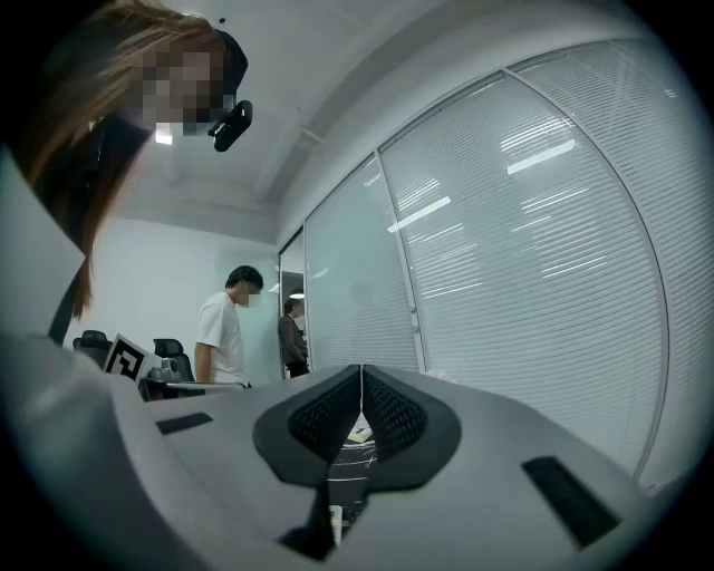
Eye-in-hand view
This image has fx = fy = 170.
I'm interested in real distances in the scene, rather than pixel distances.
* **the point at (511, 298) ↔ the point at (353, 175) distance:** 1.38 m
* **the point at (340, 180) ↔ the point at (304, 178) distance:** 1.05 m
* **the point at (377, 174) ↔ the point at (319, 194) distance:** 0.79 m
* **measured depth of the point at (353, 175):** 1.28 m
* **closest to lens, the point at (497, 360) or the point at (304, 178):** the point at (497, 360)
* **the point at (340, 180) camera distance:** 1.34 m
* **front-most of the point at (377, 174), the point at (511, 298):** the point at (511, 298)
